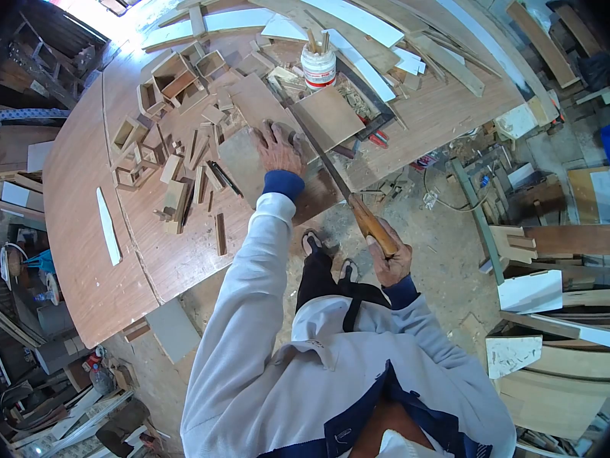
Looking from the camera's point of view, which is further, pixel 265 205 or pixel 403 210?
pixel 403 210

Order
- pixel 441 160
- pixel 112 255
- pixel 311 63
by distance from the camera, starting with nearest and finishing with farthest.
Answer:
pixel 311 63 → pixel 112 255 → pixel 441 160

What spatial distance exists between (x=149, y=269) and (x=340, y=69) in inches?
31.07

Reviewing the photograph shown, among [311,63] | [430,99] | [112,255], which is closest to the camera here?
[311,63]

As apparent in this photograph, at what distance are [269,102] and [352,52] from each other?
0.862 feet

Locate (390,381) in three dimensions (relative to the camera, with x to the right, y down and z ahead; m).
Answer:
(0.096, 0.168, 0.209)

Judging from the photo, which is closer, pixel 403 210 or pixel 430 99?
pixel 430 99

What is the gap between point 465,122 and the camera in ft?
1.607

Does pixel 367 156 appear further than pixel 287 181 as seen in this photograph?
Yes

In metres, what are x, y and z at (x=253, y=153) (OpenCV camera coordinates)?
(-0.118, -0.174, 0.514)

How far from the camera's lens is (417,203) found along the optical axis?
4.119 ft

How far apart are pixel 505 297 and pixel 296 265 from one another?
1533mm

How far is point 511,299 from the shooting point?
3.846 ft

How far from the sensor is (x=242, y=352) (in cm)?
23.9

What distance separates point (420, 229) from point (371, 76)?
3.332ft

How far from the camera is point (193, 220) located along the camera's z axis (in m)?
0.578

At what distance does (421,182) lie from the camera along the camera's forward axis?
123.8 cm

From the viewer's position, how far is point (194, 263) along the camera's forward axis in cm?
57.8

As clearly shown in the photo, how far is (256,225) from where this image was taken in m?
0.409

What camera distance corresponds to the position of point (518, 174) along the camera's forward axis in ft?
3.377

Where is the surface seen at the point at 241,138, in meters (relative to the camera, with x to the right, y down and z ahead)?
(-0.150, -0.217, 0.519)

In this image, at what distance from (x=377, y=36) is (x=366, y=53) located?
0.257ft

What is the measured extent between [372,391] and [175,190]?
0.610 m
